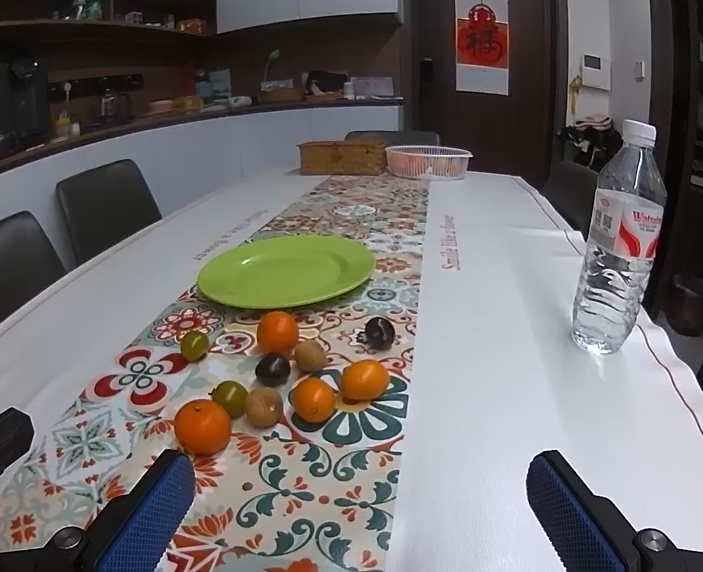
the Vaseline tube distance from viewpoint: not visible
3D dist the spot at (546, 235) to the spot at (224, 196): 77.1 cm
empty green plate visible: yes
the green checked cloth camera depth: green checked cloth not found
